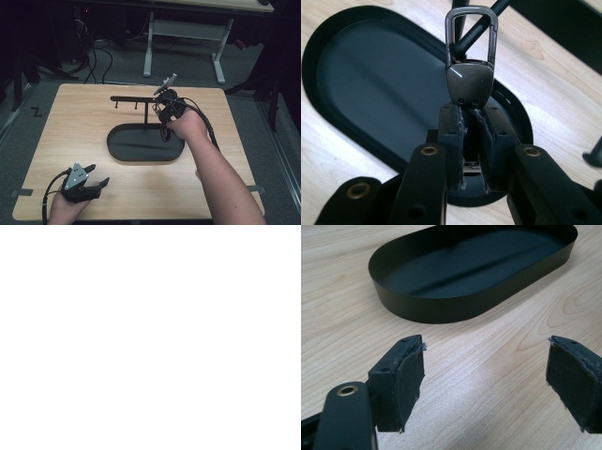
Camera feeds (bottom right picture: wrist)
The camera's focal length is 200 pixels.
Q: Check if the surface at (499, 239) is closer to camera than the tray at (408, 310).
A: Nope
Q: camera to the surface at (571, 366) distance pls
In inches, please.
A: 3.0
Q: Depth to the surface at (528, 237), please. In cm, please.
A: 32.4
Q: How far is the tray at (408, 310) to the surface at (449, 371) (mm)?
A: 71
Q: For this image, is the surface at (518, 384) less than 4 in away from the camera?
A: Nope
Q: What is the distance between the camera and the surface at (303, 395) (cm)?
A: 15.5
